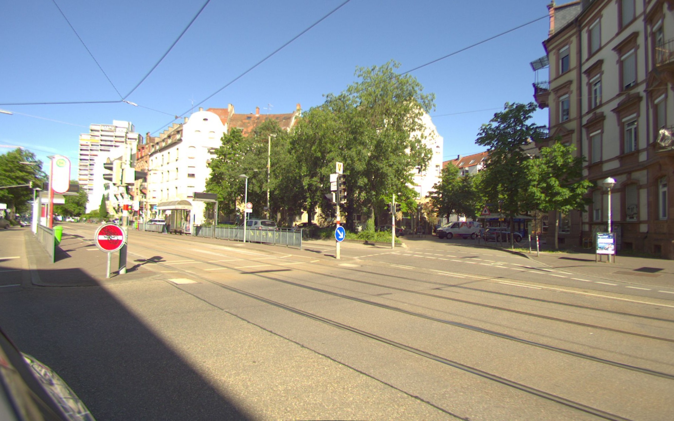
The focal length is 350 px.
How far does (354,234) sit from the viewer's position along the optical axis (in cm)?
3051

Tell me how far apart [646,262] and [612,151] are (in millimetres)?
8958

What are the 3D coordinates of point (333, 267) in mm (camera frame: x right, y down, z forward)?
(61, 1989, 12236)

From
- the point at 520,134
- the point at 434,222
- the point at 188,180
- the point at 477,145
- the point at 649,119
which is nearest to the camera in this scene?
the point at 649,119

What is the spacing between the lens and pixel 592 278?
38.1ft

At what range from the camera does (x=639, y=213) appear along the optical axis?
62.8ft

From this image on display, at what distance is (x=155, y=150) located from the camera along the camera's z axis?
75.4 meters

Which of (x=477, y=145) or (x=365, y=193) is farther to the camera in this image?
(x=477, y=145)

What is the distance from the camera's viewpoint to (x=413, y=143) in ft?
90.2

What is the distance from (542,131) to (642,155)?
32.2ft

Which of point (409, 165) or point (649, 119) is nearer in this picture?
point (649, 119)

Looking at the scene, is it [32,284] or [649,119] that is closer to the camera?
[32,284]

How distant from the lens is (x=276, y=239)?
753 inches

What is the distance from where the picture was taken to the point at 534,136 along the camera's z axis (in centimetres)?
2531

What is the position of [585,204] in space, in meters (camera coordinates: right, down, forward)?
(13.52, -0.23, 18.67)

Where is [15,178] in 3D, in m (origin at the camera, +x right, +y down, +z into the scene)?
(-56.02, -5.28, 62.08)

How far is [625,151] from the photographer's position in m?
20.2

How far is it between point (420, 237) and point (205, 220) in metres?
37.9

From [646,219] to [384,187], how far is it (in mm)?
15592

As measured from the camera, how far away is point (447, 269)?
12346mm

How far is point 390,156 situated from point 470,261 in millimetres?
10047

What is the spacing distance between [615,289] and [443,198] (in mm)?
36464

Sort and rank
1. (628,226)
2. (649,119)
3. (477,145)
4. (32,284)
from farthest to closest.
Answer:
(477,145), (628,226), (649,119), (32,284)
